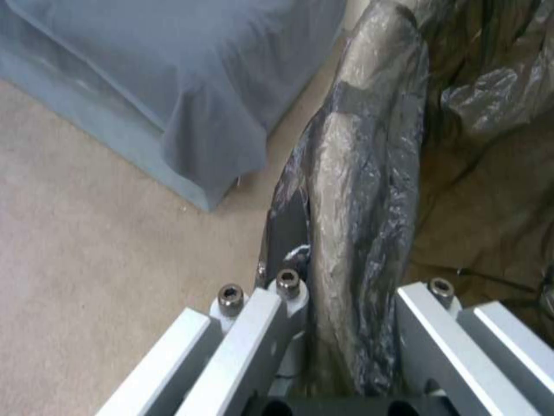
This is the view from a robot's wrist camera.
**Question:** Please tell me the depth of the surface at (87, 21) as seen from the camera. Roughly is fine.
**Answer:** 46 cm

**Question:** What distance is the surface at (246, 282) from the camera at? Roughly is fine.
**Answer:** 56 cm

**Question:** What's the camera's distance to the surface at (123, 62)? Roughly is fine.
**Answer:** 45 cm

